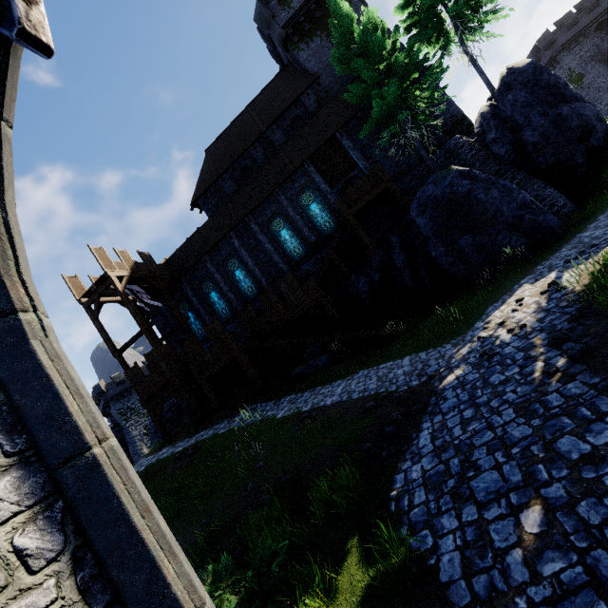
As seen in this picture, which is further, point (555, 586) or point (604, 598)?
point (555, 586)

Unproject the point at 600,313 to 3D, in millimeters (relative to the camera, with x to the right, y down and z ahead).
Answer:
(5802, 195, 5941)

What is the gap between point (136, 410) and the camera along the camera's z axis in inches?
1901

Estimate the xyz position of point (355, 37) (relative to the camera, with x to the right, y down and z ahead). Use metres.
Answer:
(3.09, -15.92, 18.16)

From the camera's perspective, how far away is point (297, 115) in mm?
25750

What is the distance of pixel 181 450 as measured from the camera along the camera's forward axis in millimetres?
14742

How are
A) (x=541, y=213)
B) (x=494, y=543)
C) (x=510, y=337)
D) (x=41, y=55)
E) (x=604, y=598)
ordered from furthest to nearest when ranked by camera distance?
1. (x=541, y=213)
2. (x=510, y=337)
3. (x=494, y=543)
4. (x=604, y=598)
5. (x=41, y=55)

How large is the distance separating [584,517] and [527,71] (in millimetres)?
21926

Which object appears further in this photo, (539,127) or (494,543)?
(539,127)

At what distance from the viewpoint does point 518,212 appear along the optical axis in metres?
14.8

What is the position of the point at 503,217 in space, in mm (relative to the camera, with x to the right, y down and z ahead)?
(9856, -4305, 15055)

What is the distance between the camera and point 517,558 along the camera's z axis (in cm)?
293

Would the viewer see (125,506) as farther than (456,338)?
No

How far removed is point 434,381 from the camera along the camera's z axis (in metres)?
8.43

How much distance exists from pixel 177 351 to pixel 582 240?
90.2ft

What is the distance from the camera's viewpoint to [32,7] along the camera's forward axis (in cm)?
129

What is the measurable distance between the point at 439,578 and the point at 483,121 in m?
21.7

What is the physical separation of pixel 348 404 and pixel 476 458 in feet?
19.2

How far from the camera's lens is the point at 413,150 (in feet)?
67.6

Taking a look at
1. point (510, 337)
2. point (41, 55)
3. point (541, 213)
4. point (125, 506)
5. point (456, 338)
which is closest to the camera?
point (41, 55)

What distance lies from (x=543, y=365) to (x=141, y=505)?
21.6 feet

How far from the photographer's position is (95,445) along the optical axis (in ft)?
7.22

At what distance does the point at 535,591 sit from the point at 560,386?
322cm
